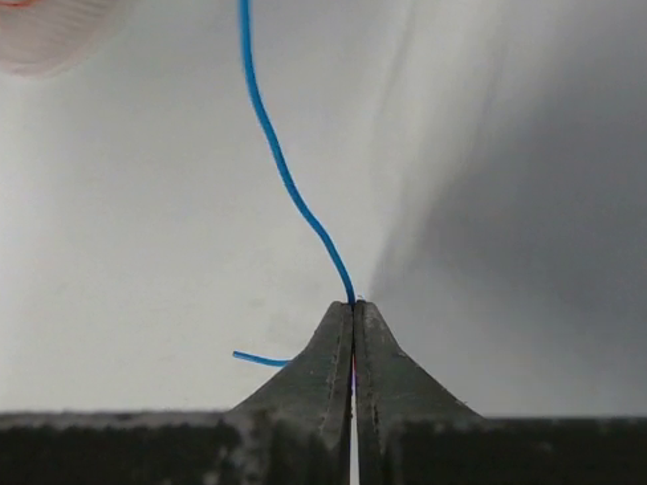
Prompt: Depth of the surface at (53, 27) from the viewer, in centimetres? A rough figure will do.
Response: 30 centimetres

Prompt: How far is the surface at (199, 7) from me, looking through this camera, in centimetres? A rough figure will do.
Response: 24 centimetres

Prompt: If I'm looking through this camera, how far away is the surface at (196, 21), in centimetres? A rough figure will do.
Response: 24 centimetres

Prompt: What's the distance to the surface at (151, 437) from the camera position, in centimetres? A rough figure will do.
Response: 3 centimetres

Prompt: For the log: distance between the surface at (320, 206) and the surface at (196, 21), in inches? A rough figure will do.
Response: 4 inches

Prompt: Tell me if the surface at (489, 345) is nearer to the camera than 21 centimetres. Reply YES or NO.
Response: YES

